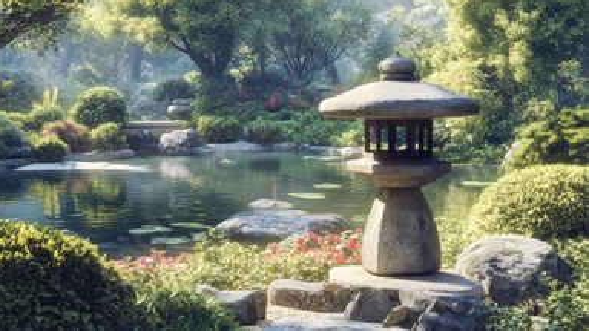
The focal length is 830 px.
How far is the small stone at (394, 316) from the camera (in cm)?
835.9
